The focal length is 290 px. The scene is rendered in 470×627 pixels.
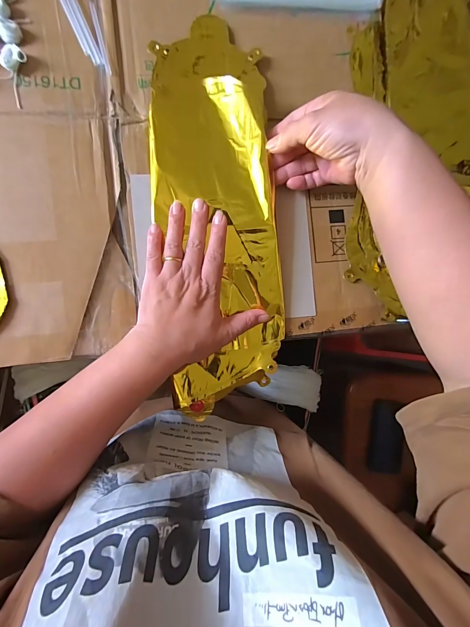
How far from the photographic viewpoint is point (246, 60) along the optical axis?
33.1cm

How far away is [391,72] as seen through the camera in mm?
370

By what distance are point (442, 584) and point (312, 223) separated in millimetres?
311

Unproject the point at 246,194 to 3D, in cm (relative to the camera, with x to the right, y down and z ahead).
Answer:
(1.1, -12.6, 31.4)

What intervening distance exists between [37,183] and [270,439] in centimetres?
38.7

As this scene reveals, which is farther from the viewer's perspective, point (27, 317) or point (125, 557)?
point (27, 317)

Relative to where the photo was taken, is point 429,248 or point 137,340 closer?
point 429,248

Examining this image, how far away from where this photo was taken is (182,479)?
0.740 feet

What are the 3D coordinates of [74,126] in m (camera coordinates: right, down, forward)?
(-0.167, -0.194, 0.300)

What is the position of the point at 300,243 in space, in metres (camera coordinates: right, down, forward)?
(0.073, -0.080, 0.342)

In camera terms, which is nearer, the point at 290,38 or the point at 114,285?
the point at 114,285

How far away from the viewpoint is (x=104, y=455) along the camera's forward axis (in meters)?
0.28

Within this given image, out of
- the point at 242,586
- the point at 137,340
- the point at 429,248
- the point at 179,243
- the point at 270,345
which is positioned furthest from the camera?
the point at 270,345

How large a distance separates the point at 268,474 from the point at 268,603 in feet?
0.47

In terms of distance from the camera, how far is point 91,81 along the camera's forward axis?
0.31 metres

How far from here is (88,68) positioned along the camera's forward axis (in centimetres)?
30.5

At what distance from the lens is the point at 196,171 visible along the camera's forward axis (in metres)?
0.31

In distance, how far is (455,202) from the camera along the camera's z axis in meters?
0.22

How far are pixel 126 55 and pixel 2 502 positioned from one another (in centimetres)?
43.0

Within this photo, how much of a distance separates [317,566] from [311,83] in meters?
0.46

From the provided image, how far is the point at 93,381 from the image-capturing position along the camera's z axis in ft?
0.82

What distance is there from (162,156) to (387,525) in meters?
0.38

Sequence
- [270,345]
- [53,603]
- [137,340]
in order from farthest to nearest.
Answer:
[270,345], [137,340], [53,603]
